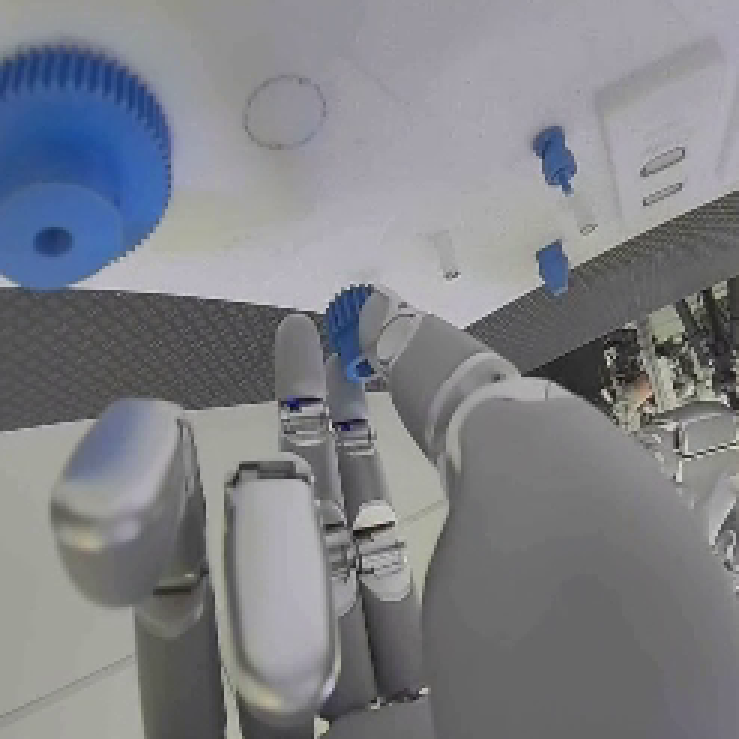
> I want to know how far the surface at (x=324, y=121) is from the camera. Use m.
0.117 m
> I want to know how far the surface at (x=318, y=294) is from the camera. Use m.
0.219 m
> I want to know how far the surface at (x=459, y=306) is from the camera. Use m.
0.301 m
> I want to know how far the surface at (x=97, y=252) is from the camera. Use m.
0.093 m
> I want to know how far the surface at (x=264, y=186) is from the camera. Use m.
0.135 m
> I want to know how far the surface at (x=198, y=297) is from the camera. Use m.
0.185 m
